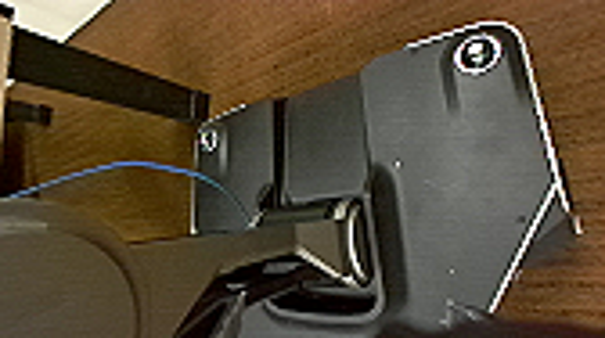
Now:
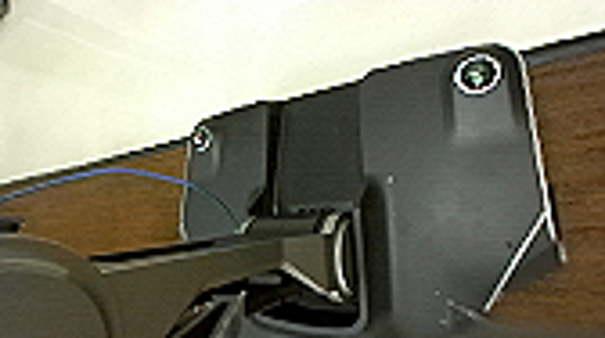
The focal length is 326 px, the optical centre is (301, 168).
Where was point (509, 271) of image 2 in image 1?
[523, 247]
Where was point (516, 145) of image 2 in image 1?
[522, 120]
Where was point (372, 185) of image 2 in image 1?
[380, 171]
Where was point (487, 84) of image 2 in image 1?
[488, 63]
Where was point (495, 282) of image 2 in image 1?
[509, 259]
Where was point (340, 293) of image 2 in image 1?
[355, 278]
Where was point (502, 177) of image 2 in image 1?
[509, 154]
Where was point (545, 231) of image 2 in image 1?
[558, 202]
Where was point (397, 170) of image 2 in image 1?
[405, 155]
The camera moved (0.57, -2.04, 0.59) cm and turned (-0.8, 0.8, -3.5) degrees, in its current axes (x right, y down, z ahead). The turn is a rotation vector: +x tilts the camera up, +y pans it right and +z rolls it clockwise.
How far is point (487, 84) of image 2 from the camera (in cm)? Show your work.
Same point in image 1: (488, 63)
Lens distortion: small
With the camera's turn undone = (488, 63) rotated by (0.8, -0.8, 3.5) degrees = (489, 70)
Disparity in y = 70 - 84 = -14 px
Pixels from centre = 70 - 168 = -98 px
Depth = (focal length × move down - pixels from centre × move ahead) / disparity = (326 × (-2.04) - (-98) × 0.59) / (-14) = (-665.04 - (-57.82)) / (-14) = -607.22 / (-14) = 43.4 cm
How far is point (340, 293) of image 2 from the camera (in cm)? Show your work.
Same point in image 1: (355, 278)
Lens distortion: small
With the camera's turn undone = (355, 278) rotated by (0.8, -0.8, 3.5) degrees = (343, 276)
Disparity in y = 276 - 293 = -17 px
Pixels from centre = 276 - 168 = 108 px
Depth = (focal length × move down - pixels from centre × move ahead) / disparity = (326 × (-2.04) - 108 × 0.59) / (-17) = (-665.04 - 63.72) / (-17) = -728.76 / (-17) = 42.9 cm
